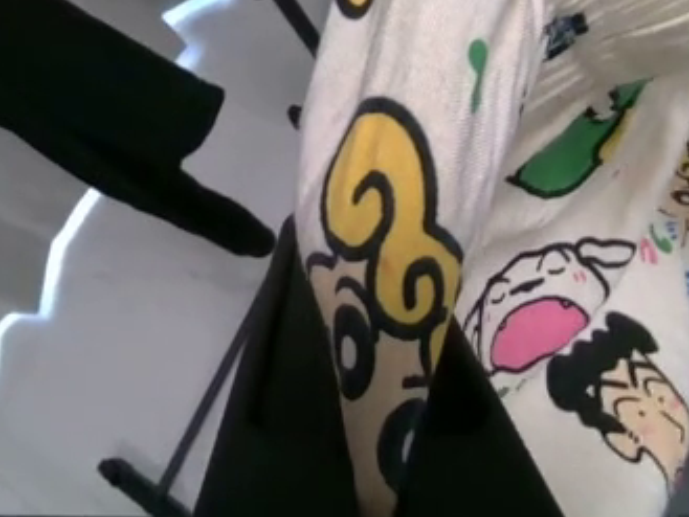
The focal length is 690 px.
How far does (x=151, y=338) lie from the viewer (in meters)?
1.222

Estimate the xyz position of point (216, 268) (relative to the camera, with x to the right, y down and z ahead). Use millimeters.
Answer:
(-236, 20, 1235)

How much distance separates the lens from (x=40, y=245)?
3.824ft

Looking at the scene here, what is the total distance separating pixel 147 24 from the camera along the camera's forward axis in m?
1.283

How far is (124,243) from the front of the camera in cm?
129.5

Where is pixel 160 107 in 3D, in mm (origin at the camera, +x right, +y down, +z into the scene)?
(-172, -140, 617)

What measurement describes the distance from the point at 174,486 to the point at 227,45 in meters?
0.876

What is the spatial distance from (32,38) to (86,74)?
0.185 ft

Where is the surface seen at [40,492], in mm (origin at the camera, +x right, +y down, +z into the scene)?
(-547, 424, 1181)

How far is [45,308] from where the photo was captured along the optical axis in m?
1.234

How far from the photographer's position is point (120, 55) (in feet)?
1.791

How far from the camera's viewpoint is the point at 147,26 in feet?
4.222

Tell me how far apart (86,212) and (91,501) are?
0.519m

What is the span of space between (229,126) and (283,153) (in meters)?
0.149

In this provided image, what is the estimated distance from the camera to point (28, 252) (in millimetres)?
1148

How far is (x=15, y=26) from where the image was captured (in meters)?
0.495

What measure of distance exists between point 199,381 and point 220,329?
9.7cm

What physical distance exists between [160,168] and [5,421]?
811mm
